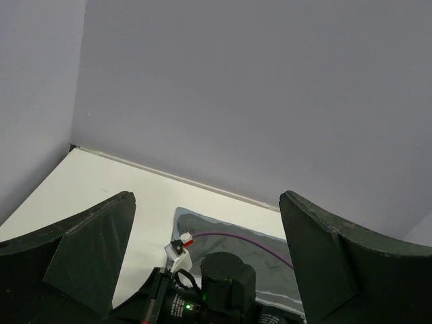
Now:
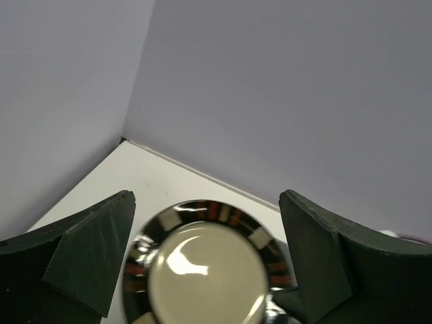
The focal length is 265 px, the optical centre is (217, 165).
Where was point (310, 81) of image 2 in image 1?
[257, 70]
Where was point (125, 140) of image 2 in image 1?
[75, 147]
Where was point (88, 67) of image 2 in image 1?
[18, 73]
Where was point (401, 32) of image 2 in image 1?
[334, 19]
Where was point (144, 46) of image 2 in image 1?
[83, 46]
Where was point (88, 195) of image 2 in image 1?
[39, 210]
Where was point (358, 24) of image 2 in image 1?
[295, 13]
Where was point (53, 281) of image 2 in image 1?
on the gripper
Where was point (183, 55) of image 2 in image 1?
[126, 52]
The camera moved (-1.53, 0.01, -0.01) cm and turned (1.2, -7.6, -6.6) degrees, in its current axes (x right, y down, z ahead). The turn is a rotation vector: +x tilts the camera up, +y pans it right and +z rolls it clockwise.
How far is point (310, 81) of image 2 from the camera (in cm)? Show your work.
Match in image 1: (257, 70)
Lens distortion: small
Corrected for the turn = (257, 70) rotated by (-1.2, 7.6, 6.6) degrees = (304, 81)
Disparity in x = 304 - 310 = -6 px, too small to triangulate
Depth ≈ 63.3 cm
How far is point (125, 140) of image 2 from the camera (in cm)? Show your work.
Match in image 1: (75, 147)
Lens distortion: small
Corrected for the turn = (75, 147) rotated by (-1.2, 7.6, 6.6) degrees = (120, 140)
Disparity in x = 120 - 125 = -5 px, too small to triangulate
Depth ≈ 80.7 cm
